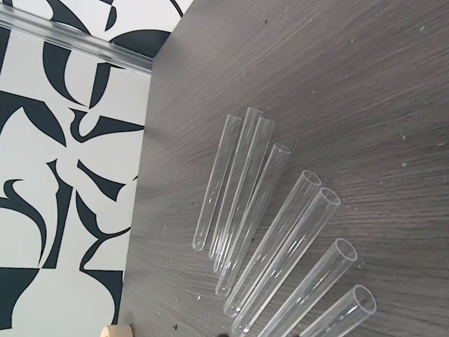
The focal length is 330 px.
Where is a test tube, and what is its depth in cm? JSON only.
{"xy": [231, 126], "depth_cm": 34.8}
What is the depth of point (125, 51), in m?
0.769
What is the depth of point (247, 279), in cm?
28.0
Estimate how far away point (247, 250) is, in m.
0.290
